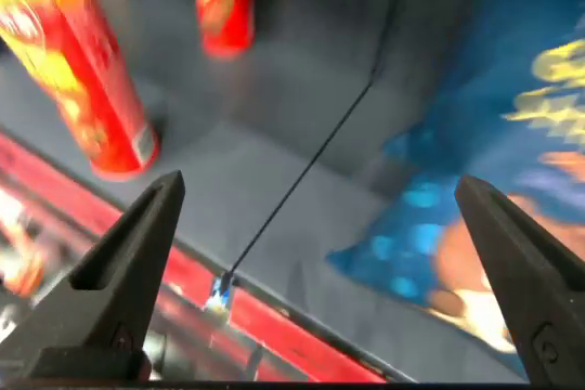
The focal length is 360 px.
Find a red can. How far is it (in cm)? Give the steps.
Location: (230, 36)
Opposite edges: (200, 29), (252, 29)
Apparent size = 252 - 200 = 52 px
True size ≈ 6.0 cm
Distance from the camera = focal length · true size / apparent size = 360 · 6.0 / 52 = 41.5 cm
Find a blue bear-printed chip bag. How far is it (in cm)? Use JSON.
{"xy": [531, 126], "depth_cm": 19.8}
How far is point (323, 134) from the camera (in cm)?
36.6
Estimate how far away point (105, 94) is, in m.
0.26
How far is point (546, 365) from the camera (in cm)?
7.7
